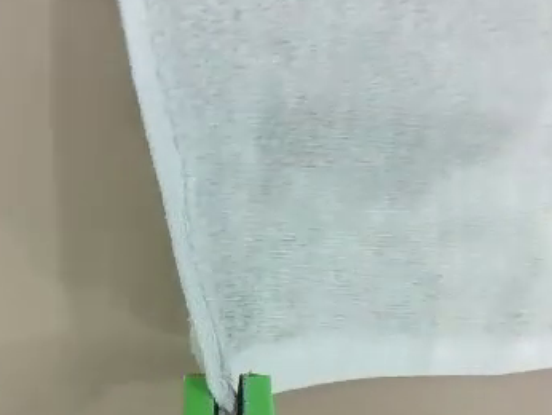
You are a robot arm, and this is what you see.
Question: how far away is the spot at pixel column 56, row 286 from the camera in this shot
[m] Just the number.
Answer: 0.174

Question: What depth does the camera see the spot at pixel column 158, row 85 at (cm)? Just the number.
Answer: 14.8

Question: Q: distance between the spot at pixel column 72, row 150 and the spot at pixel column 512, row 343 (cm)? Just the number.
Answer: 17.6

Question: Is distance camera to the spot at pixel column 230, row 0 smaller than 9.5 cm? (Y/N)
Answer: N

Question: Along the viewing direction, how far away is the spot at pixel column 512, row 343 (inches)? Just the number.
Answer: 8.3

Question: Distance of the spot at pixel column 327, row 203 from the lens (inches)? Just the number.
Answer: 6.5

